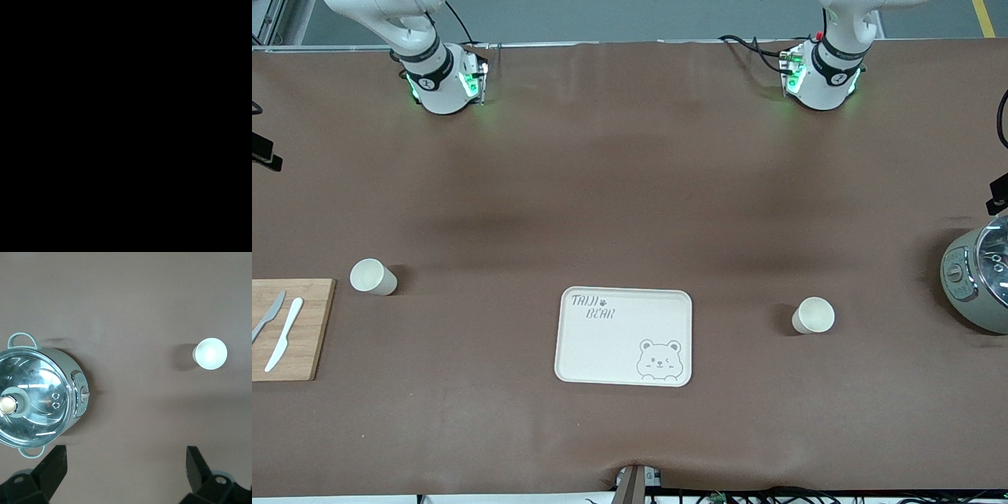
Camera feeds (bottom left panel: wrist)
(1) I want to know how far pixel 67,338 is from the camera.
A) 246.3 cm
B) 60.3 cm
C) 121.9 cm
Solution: B
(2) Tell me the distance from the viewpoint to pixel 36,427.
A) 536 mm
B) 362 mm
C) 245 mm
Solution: A
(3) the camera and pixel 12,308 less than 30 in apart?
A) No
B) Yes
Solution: B
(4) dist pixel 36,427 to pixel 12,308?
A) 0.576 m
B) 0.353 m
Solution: B
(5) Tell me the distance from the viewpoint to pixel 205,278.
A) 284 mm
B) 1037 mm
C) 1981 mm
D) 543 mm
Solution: D
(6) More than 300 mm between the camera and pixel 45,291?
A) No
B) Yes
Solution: B
